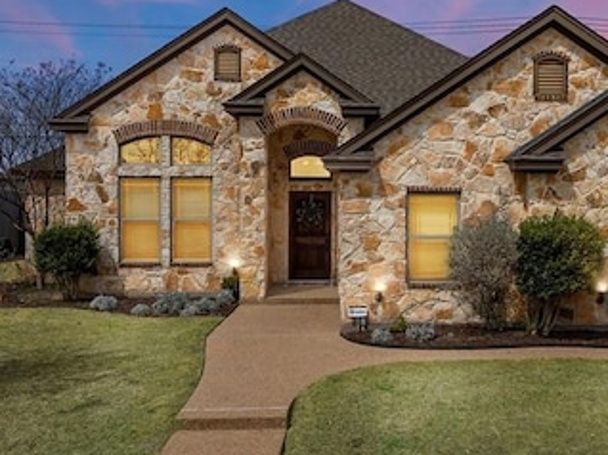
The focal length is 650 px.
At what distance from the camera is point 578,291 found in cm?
1195

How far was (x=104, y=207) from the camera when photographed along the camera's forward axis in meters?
16.8

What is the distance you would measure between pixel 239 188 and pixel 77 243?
3.94 meters

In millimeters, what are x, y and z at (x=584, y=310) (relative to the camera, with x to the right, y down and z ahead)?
(5424, 1621, 12053)

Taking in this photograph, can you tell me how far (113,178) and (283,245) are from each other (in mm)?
4485

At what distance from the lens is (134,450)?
768 cm

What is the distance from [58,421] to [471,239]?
7113 millimetres

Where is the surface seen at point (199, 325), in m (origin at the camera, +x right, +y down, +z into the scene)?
(-2.00, 1.94, 13.48)

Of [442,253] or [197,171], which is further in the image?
[197,171]

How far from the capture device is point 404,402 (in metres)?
8.58

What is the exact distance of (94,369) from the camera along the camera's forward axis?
35.5 ft

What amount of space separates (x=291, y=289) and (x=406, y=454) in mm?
9799

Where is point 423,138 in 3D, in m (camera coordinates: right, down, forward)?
(2.35, -1.74, 12.49)

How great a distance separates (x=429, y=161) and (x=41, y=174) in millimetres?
12231

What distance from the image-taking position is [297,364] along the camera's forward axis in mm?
10286

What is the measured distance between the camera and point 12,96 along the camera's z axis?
26.2 meters

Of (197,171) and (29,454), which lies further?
(197,171)

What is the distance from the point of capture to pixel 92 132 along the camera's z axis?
1665cm

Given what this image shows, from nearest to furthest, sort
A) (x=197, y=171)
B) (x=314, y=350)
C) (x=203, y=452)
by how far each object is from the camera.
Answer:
(x=203, y=452) < (x=314, y=350) < (x=197, y=171)

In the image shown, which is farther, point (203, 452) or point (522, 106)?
point (522, 106)

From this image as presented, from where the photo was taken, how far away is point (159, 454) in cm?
743

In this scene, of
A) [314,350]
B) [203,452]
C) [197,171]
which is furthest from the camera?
[197,171]

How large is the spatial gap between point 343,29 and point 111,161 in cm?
868
